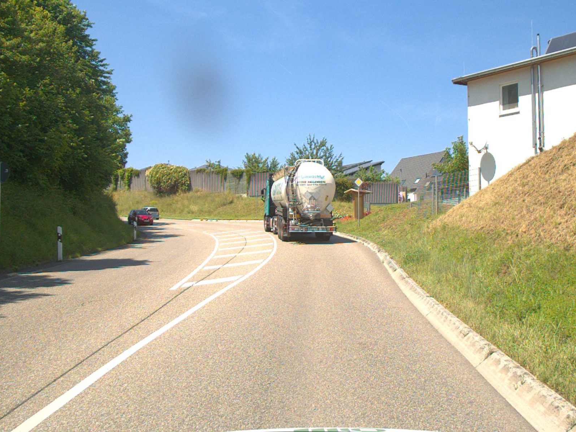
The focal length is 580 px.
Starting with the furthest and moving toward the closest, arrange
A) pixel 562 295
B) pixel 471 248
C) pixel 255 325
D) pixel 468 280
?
1. pixel 471 248
2. pixel 468 280
3. pixel 255 325
4. pixel 562 295

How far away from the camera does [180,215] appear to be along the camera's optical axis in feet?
259

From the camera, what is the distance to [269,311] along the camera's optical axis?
9456mm

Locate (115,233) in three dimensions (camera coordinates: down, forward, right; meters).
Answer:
(0.91, 31.23, -9.17)

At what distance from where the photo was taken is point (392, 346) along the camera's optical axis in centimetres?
696

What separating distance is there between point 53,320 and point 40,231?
13962 millimetres

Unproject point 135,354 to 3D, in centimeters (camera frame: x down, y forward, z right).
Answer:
(147, 654, -169)

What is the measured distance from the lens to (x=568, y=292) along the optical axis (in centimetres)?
752

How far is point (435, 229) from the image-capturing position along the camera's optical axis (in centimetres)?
1790

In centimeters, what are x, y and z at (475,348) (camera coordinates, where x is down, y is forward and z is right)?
(141, 644, 210)

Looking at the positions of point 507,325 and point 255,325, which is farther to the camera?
point 255,325

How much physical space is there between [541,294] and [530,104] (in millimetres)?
17285

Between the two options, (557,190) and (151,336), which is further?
(557,190)

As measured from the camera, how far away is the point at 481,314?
7587 mm

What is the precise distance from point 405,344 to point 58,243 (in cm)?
1732

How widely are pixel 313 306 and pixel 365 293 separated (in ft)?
6.62

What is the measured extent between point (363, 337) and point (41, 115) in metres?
22.4

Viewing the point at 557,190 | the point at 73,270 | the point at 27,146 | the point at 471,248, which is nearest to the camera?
the point at 557,190

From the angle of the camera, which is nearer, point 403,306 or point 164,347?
point 164,347

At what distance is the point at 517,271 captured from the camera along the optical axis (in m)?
9.47

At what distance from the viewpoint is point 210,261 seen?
18.9m

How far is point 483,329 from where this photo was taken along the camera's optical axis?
6887mm

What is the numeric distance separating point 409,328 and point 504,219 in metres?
5.84
